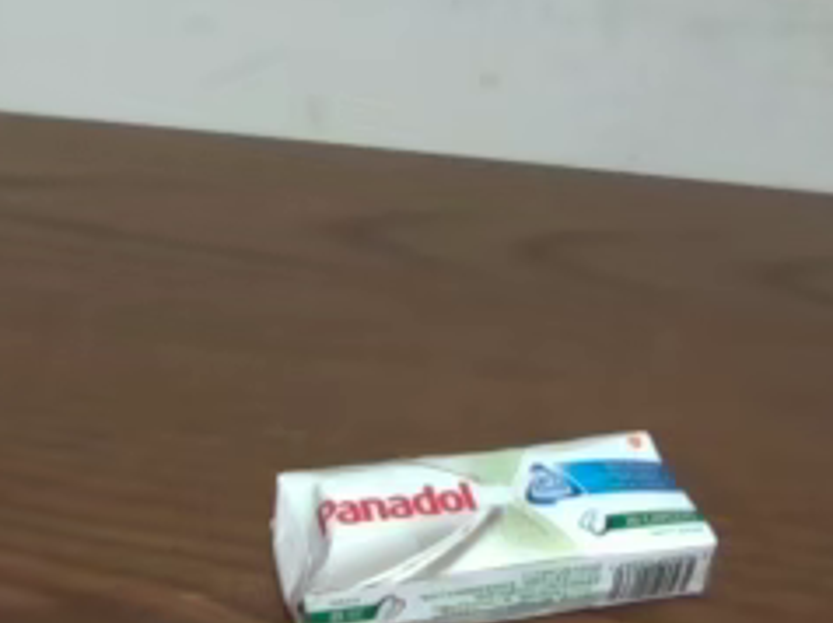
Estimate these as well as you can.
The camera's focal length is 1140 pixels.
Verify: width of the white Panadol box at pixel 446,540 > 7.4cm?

no

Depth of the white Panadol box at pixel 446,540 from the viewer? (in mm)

About 319mm.

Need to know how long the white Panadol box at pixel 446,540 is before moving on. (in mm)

About 123mm, I think.

